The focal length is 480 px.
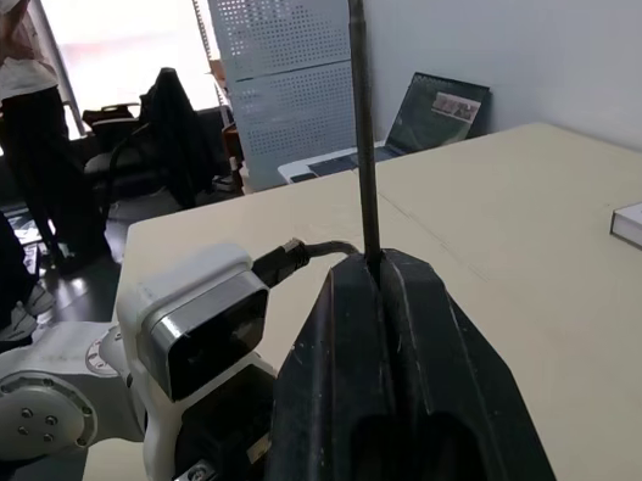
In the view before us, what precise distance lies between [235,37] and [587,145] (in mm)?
1007

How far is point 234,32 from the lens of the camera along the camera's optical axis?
1.348 meters

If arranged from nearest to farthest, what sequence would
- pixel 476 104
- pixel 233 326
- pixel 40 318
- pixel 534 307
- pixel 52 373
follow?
pixel 233 326, pixel 52 373, pixel 534 307, pixel 476 104, pixel 40 318

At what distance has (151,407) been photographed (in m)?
0.185

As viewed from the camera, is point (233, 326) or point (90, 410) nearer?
point (233, 326)

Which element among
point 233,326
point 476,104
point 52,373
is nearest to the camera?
point 233,326

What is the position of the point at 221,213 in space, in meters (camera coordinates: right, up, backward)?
(-0.152, 0.041, -0.735)

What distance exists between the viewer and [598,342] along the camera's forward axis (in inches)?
14.77

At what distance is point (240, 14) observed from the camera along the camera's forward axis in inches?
52.31

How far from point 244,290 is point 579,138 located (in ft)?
2.504

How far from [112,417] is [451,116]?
96.4 cm

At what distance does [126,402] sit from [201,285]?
9.9 centimetres

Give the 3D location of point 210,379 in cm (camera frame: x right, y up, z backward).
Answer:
(-4.0, -5.0, -17.6)

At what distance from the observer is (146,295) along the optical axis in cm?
16.6

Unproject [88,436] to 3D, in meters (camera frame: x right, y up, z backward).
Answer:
(-0.117, -0.099, -0.245)

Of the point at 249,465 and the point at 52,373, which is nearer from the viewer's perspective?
the point at 249,465

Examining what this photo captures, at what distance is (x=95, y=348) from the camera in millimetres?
244

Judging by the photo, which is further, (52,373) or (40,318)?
(40,318)

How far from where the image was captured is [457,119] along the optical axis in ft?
3.350

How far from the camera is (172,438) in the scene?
0.187m

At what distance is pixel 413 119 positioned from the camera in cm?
117.9
